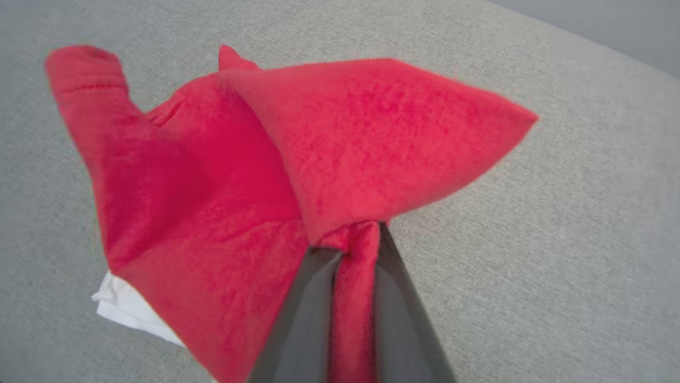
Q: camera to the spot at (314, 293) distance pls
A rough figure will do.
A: About 3 inches.
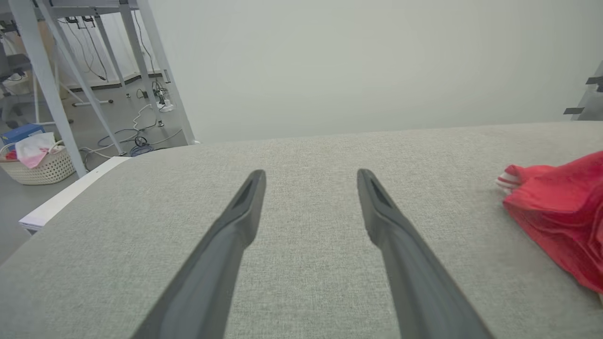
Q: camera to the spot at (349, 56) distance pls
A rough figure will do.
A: About 22 inches.
